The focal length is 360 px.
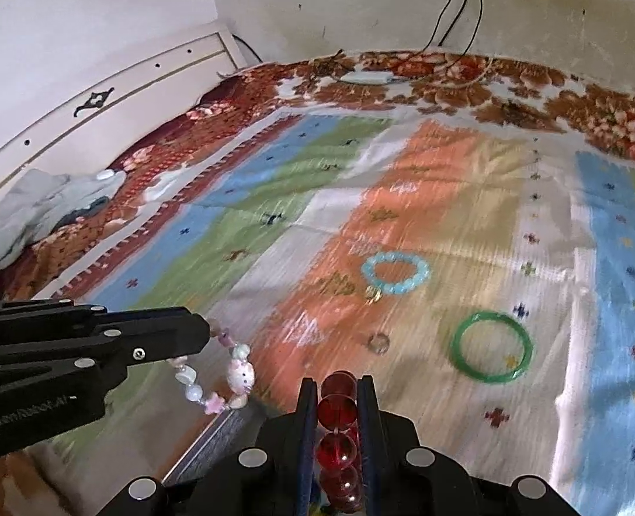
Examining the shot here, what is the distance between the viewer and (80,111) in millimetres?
810

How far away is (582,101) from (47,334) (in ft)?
3.37

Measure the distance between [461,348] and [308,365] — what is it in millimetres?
138

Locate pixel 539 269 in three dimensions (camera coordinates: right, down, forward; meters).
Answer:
(0.239, 0.006, 0.336)

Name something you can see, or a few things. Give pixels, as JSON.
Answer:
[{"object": "pastel charm bracelet", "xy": [221, 379]}]

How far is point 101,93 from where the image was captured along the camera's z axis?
0.85m

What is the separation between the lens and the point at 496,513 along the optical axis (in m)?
0.05

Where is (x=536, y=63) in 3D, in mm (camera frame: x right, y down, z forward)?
(594, -579, 767)

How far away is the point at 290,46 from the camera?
45.21 inches

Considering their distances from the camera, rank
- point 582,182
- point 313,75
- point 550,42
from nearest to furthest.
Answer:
point 582,182 → point 550,42 → point 313,75

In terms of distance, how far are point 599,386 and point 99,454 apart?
1.528ft

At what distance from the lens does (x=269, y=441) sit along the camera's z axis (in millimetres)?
84

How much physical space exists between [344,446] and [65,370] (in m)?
0.09

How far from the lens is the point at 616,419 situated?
0.653 feet

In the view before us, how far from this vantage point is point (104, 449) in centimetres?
26.0

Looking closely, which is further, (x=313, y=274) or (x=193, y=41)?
(x=193, y=41)

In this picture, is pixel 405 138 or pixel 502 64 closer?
pixel 405 138

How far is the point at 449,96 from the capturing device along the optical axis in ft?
2.58
